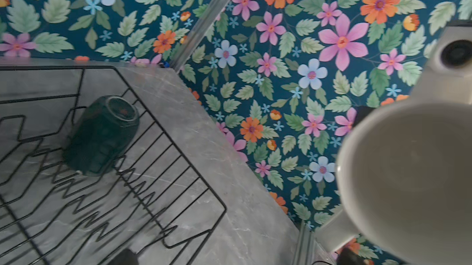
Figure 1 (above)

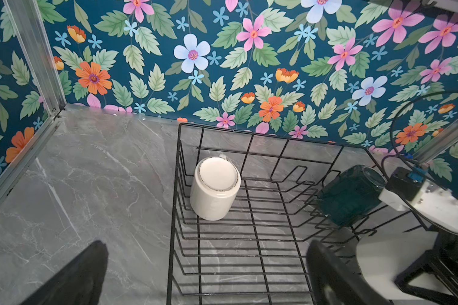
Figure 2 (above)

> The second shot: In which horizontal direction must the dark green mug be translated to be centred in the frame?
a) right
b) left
b
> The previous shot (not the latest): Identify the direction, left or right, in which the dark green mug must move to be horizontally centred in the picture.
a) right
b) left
a
